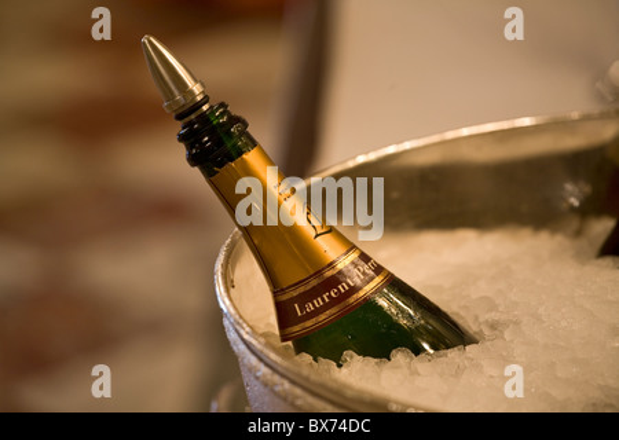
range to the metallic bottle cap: 17.4 inches
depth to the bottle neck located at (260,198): 18.8 inches
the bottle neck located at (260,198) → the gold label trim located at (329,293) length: 2.2 inches
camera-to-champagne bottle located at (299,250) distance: 19.1 inches
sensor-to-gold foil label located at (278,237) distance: 18.9 inches
